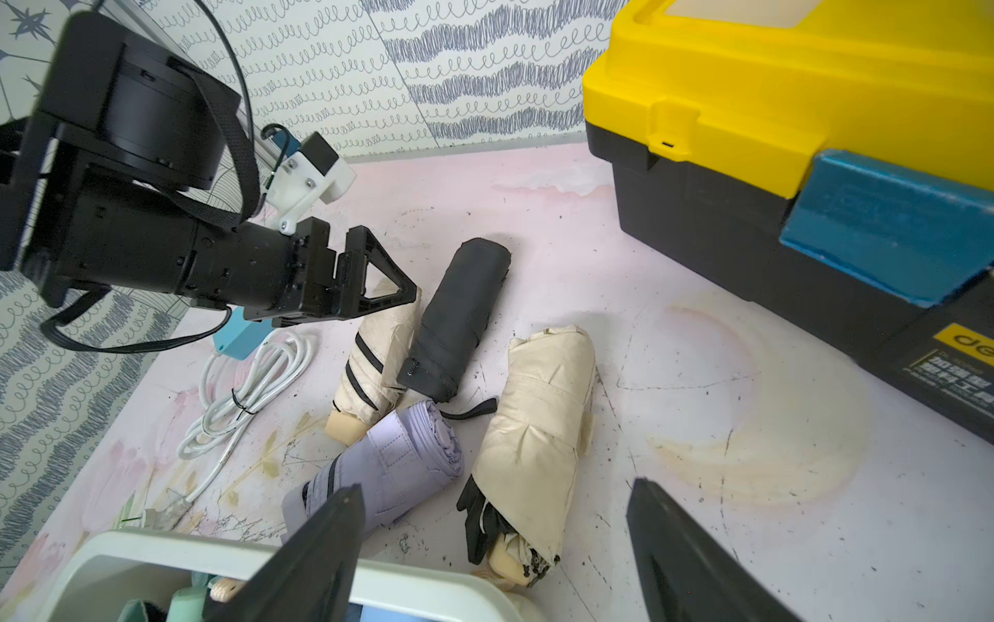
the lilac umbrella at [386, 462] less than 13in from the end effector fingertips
Yes.
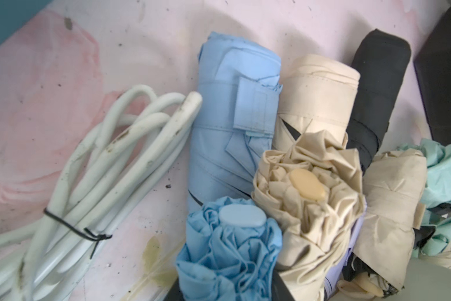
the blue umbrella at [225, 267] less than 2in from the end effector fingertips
Yes.
